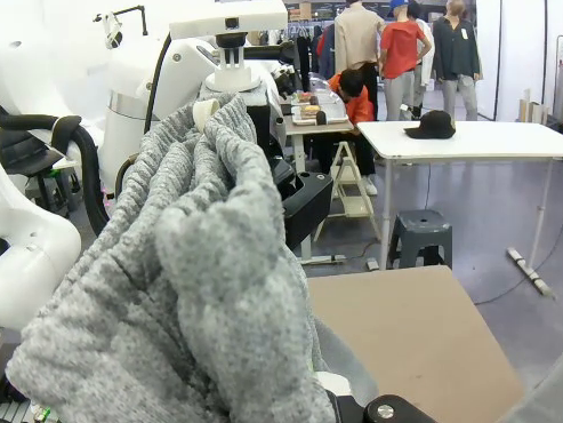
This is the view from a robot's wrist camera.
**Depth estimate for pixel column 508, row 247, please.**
around 2.41 meters

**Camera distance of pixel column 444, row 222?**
around 2.03 meters

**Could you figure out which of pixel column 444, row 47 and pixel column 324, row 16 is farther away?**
pixel column 324, row 16

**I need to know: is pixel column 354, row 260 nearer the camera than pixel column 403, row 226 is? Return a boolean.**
false

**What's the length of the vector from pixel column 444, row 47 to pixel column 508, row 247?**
around 2.42 meters

